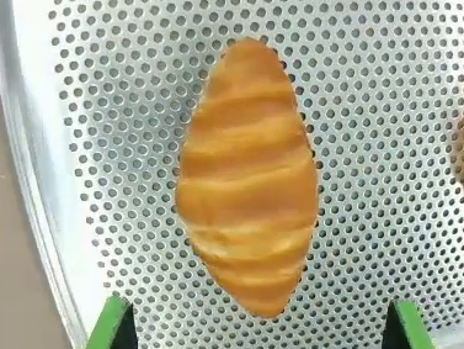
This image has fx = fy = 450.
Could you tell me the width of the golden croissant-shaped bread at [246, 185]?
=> About 2.5 inches.
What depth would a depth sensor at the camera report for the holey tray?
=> Around 8.7 inches.
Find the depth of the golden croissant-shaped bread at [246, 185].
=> Looks like 7.8 inches.
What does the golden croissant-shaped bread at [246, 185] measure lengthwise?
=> About 5.5 inches.
